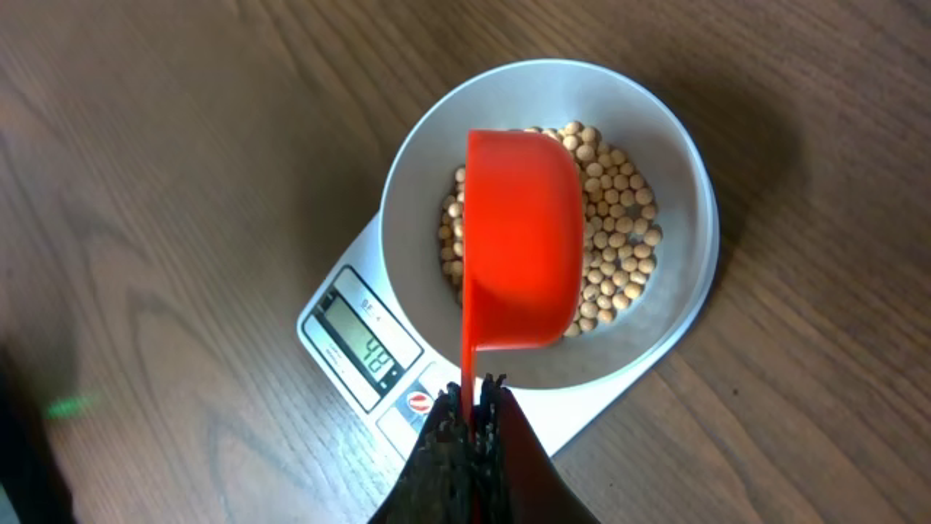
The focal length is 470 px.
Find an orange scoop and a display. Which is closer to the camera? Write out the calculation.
Orange scoop: pixel (509, 242), depth ≈ 9.9 cm
Display: pixel (357, 335), depth ≈ 26.7 cm
Comparison: 9.9 < 26.7
Answer: orange scoop
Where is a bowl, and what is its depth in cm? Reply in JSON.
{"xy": [544, 93], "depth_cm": 18.3}
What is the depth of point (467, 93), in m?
0.180
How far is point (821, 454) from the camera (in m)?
0.204
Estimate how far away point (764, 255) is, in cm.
21.5
